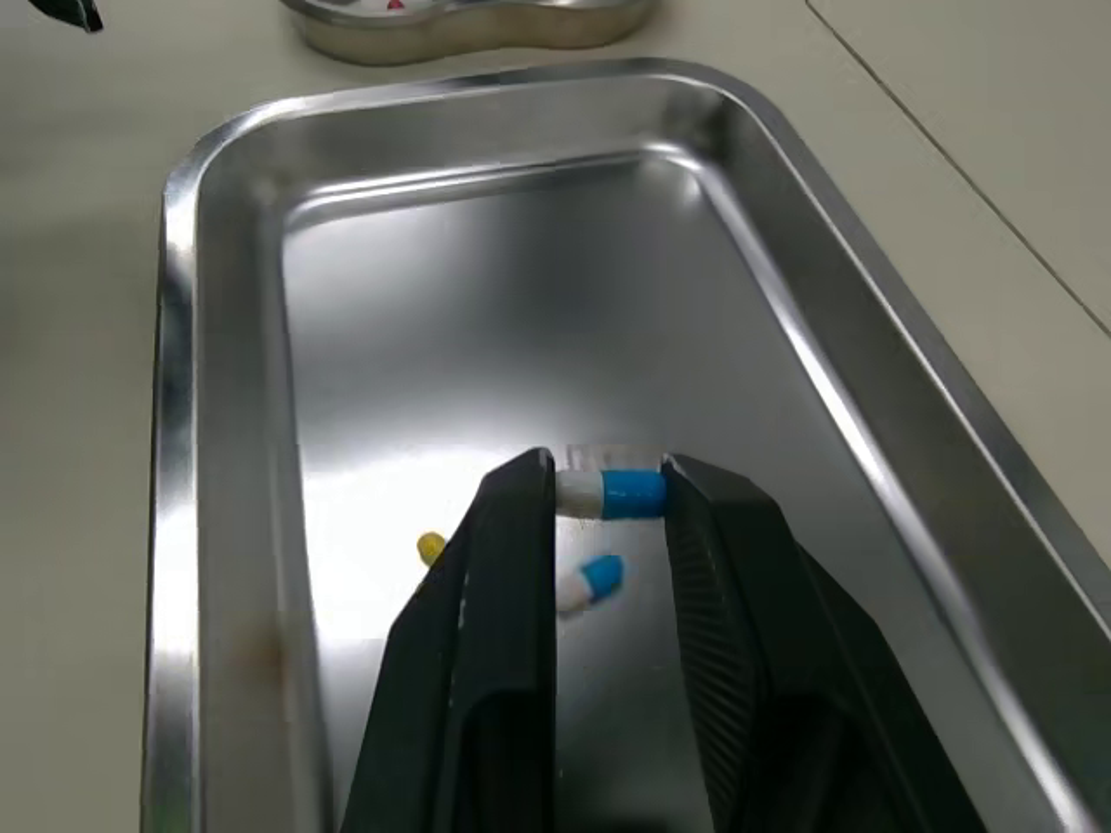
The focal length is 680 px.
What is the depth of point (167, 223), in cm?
19.9
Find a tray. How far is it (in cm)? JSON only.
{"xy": [426, 282], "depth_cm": 22.4}
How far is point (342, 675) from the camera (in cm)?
15.8
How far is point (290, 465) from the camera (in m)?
0.182
